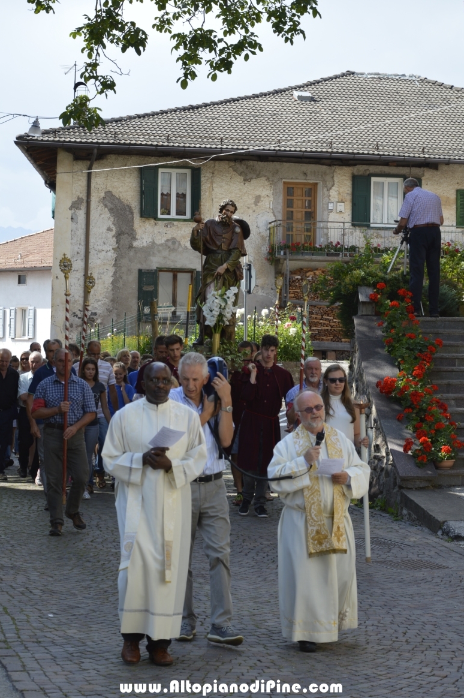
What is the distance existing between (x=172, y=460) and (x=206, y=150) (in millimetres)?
24853

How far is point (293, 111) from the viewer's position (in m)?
33.6

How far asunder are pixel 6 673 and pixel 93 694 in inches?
24.2

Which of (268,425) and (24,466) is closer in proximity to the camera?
(268,425)

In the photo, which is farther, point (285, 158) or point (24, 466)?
point (285, 158)

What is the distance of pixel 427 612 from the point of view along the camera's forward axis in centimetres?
676

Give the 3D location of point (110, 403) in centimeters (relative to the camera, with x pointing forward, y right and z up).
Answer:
(1353, -178, -80)

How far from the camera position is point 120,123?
100 feet

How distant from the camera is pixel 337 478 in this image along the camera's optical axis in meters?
5.93

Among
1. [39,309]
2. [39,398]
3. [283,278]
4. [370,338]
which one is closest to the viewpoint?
[39,398]

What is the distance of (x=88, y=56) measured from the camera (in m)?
13.5

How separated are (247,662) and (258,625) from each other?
3.03 feet

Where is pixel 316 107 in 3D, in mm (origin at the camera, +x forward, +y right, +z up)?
(34259, 3136, 9005)

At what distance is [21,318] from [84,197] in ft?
63.4

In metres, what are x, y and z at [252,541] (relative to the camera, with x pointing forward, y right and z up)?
(9.17, 0.21, -1.92)

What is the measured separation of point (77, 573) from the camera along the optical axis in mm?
7801

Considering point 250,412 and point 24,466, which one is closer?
point 250,412

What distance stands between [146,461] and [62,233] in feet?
81.9

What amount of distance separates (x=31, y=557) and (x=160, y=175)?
2276 centimetres

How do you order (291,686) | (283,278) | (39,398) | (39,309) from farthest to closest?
1. (39,309)
2. (283,278)
3. (39,398)
4. (291,686)

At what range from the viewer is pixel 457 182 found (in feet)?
102

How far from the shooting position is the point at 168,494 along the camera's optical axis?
17.6 feet

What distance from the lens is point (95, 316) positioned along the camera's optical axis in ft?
96.5
